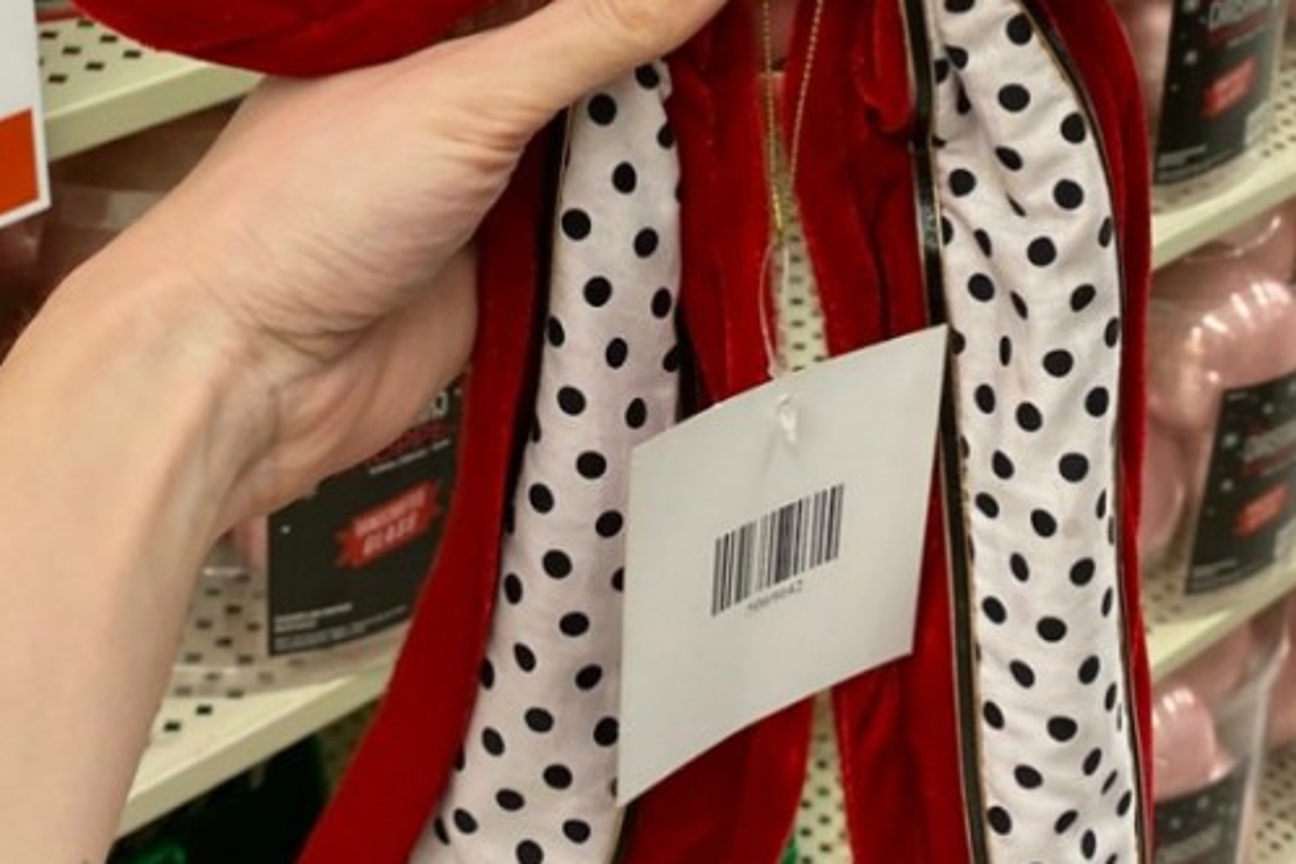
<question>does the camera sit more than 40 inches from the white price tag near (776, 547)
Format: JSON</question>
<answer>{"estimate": false}</answer>
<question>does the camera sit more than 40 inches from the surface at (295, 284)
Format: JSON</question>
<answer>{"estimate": false}</answer>
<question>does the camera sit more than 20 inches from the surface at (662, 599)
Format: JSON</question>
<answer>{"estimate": true}</answer>
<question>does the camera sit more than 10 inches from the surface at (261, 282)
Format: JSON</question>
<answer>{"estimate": true}</answer>
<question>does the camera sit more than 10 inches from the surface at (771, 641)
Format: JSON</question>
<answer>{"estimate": true}</answer>
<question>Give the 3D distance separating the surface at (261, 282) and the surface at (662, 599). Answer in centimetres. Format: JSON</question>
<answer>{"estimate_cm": 11.1}</answer>
